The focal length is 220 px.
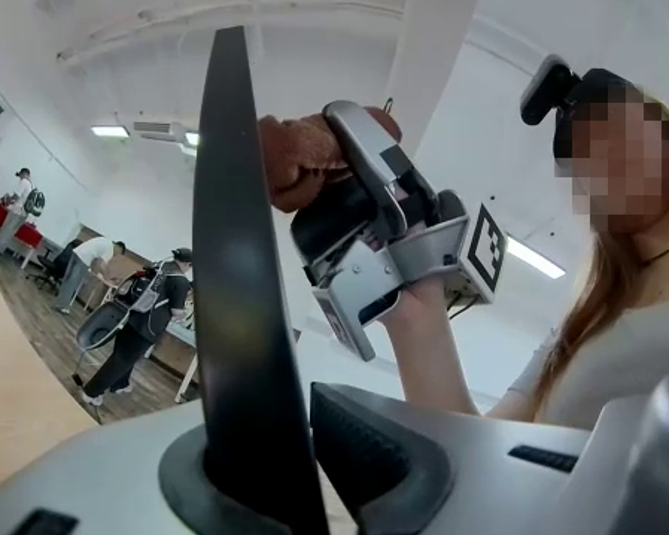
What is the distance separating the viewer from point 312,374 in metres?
3.075

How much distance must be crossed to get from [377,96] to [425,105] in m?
1.683

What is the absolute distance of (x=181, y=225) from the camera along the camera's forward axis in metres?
3.803

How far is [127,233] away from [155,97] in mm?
2825

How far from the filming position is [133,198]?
3845mm

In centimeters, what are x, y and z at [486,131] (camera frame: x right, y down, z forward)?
(171.8, -148.6, 211.3)

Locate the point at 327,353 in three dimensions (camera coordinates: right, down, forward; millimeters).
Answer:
(-90, 1272, 3182)

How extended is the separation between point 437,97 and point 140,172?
6.192 meters

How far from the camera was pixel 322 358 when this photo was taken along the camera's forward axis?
315.7cm

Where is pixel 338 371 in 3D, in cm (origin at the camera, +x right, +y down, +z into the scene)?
(9.3, 152.6, 312.4)

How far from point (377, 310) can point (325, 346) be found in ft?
10.680

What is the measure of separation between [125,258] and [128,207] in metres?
1.302

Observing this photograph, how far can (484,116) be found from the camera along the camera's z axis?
6.477 feet

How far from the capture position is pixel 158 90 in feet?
8.018

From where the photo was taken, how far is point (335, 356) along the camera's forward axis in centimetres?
318.1

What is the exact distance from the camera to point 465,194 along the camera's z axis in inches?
114.61

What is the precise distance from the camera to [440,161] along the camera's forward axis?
2646 millimetres
